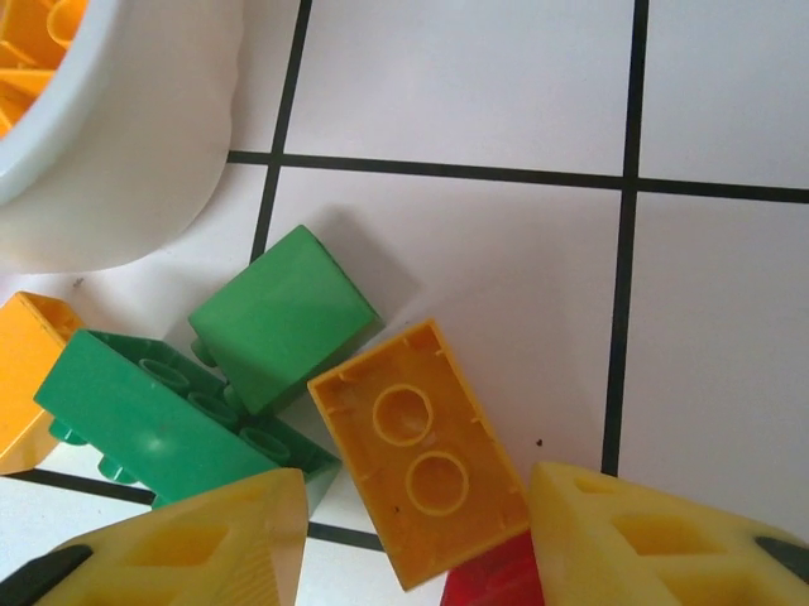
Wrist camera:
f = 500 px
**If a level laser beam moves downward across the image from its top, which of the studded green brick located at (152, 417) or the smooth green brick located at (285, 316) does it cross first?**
the smooth green brick

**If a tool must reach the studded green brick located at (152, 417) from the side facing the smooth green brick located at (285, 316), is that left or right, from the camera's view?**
right

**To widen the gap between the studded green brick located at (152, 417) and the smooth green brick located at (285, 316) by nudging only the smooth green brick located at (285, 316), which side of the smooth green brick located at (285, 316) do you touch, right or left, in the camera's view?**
left

